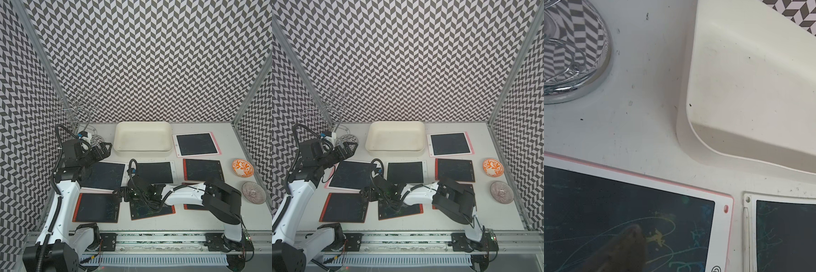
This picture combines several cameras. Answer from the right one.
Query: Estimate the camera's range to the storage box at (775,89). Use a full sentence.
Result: In camera coordinates, the storage box at (775,89) has a depth of 446mm.
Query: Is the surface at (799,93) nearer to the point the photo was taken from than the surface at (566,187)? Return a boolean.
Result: False
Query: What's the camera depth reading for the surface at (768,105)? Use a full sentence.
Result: In camera coordinates, the surface at (768,105) has a depth of 429mm.
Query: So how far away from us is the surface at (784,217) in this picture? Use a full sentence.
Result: As far as I can tell, the surface at (784,217) is 383mm from the camera.
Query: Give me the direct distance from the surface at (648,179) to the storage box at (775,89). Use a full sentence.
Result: The segment joining the surface at (648,179) and the storage box at (775,89) has a length of 290mm.
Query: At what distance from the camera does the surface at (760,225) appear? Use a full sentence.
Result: The camera sees the surface at (760,225) at a depth of 362mm.
